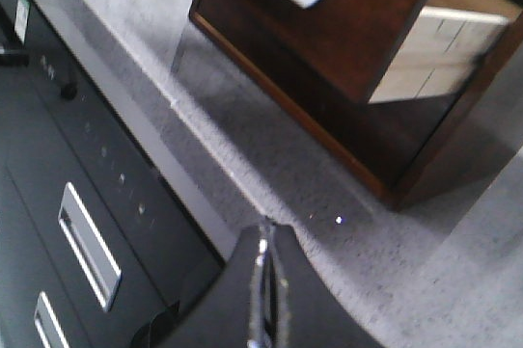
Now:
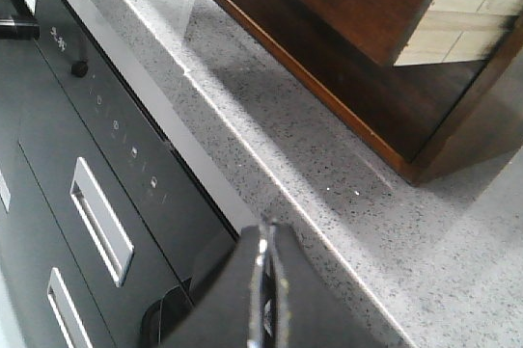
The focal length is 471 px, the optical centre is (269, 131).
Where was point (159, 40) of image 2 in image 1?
[147, 72]
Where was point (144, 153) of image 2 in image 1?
[131, 180]
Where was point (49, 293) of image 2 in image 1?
[36, 317]
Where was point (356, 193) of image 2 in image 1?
[338, 220]
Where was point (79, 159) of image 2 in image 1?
[67, 184]
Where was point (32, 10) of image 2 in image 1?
[22, 38]
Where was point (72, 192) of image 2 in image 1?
[60, 217]
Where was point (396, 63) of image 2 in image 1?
[370, 101]
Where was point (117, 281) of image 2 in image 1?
[104, 306]
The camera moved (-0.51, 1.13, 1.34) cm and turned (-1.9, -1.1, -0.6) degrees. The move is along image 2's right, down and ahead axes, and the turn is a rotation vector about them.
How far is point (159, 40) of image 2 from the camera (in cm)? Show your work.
In image 1: (147, 72)
Lens distortion: small
With the camera's turn undone = (147, 72) rotated by (1.9, 1.1, 0.6) degrees = (157, 55)
Shift in y = 55 - 40 = 15 px
Pixels from centre = 55 - 131 = -76 px
Depth = (focal length · move down - pixels from centre · move ahead) / shift = (471 · 1.13 - (-76) · 1.34) / 15 = (532.23 - (-101.84)) / 15 = 634.07 / 15 = 42.3 cm
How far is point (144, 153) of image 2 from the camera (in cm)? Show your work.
In image 1: (131, 180)
Lens distortion: small
With the camera's turn undone = (131, 180) rotated by (1.9, 1.1, 0.6) degrees = (141, 163)
Shift in y = 163 - 153 = 10 px
Pixels from centre = 163 - 131 = 32 px
Depth = (focal length · move down - pixels from centre · move ahead) / shift = (471 · 1.13 - 32 · 1.34) / 10 = (532.23 - 42.88) / 10 = 489.35 / 10 = 48.9 cm
